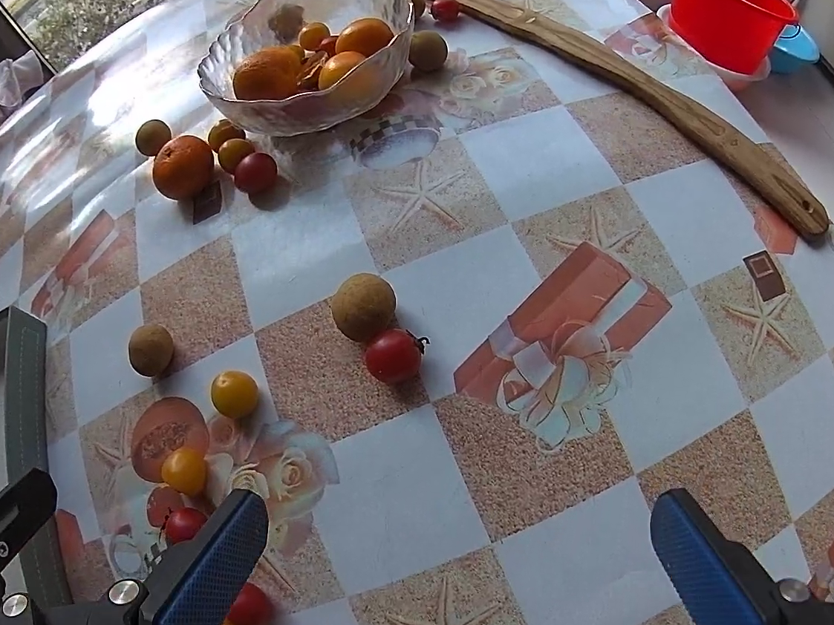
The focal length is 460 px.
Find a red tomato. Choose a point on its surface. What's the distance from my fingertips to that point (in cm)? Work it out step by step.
Where the fingertips would meet: pixel (460, 489), depth ≈ 12.9 cm
Red tomato: pixel (396, 354), depth ≈ 17.7 cm
Ahead = object depth − fingertip depth = 17.7 − 12.9 = 4.8 cm
Right of the fingertips ≈ -2.5 cm
Down from the fingertips ≈ -4.0 cm
Straight-line distance = √(ahead² + right² + down²) = √(4.8² + (-2.5)² + (-4.0)²) = 6.7 cm
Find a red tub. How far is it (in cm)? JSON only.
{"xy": [730, 15], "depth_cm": 66.7}
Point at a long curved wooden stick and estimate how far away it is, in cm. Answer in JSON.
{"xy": [747, 159], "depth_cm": 20.1}
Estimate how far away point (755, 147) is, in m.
0.204
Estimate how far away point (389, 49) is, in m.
0.184
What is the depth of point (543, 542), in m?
0.173
